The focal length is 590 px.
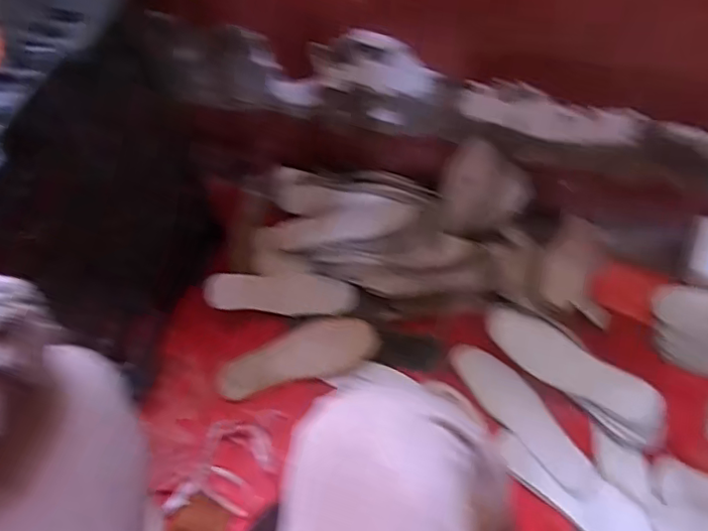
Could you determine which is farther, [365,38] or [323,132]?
[323,132]

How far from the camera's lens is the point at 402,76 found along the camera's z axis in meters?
0.778

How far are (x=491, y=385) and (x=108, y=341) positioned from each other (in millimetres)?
539

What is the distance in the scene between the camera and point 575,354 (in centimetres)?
82.9

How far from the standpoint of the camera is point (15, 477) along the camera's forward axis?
376 millimetres

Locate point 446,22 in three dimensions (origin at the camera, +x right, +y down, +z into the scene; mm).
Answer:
(109, -287, 691)

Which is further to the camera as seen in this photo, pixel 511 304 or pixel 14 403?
pixel 511 304

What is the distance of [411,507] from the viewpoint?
33.9cm

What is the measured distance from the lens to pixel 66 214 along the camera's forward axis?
0.659 meters

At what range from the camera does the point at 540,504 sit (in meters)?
0.776

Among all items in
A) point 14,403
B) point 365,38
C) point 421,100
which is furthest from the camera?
point 421,100

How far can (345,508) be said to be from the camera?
0.337 meters

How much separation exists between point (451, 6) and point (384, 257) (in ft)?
1.150

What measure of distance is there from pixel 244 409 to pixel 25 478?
45.5cm

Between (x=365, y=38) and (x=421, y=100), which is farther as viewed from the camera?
(x=421, y=100)

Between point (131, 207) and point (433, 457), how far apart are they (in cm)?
56.8

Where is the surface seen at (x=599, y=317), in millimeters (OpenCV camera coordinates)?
(367, 78, 902)

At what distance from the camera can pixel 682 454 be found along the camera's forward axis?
79.8cm

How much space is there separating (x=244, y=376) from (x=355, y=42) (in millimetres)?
487

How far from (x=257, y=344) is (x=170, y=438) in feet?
0.583

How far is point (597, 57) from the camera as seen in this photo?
25.77 inches

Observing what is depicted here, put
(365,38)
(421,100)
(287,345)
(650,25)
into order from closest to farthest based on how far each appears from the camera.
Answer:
(650,25) < (365,38) < (421,100) < (287,345)

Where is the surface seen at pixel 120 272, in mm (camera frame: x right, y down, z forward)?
(-319, 9, 789)
